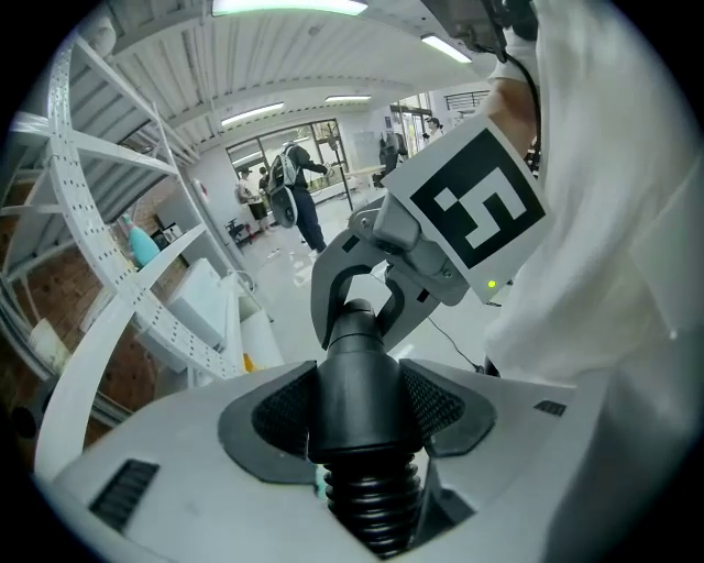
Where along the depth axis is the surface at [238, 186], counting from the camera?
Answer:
Roughly 329.5cm from the viewpoint.
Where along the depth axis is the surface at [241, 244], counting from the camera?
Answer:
Roughly 373.0cm from the viewpoint.
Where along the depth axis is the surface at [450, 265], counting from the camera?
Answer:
Roughly 11.2cm from the viewpoint.
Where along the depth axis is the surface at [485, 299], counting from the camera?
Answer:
Roughly 10.0cm from the viewpoint.
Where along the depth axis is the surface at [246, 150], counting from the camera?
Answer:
Roughly 325.1cm from the viewpoint.
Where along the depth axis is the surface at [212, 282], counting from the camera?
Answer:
Roughly 70.7cm from the viewpoint.
